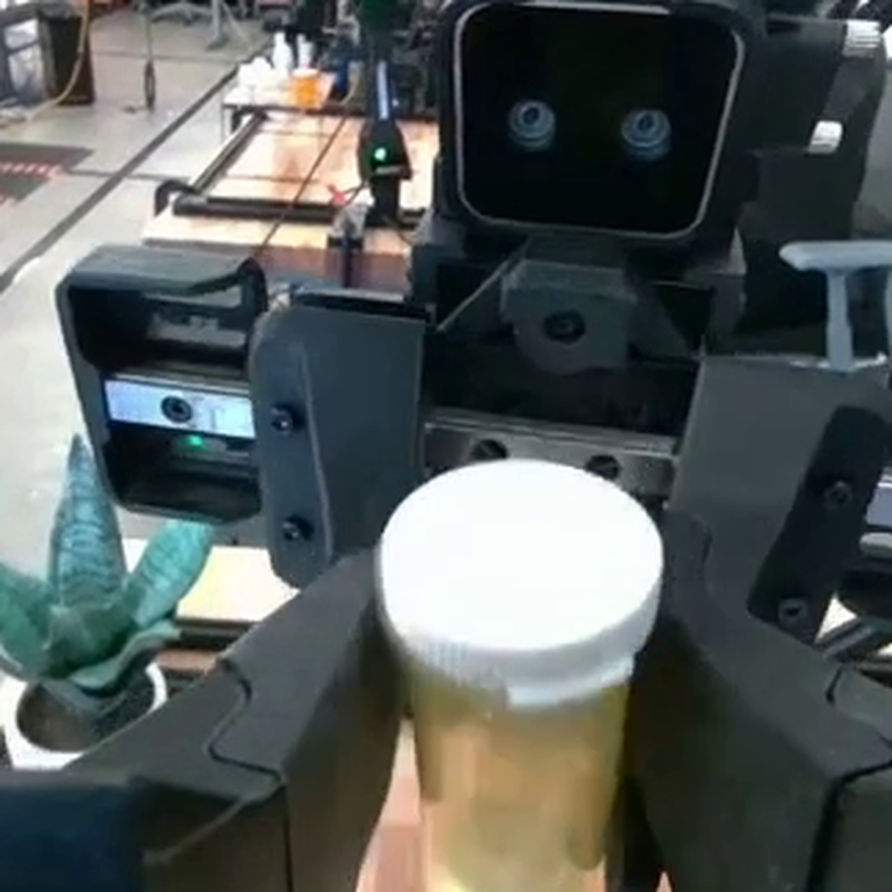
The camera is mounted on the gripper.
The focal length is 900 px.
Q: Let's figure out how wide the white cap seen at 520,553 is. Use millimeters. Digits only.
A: 28
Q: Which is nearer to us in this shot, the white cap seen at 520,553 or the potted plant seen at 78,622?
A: white cap
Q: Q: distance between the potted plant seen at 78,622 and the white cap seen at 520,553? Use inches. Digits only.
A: 17.7
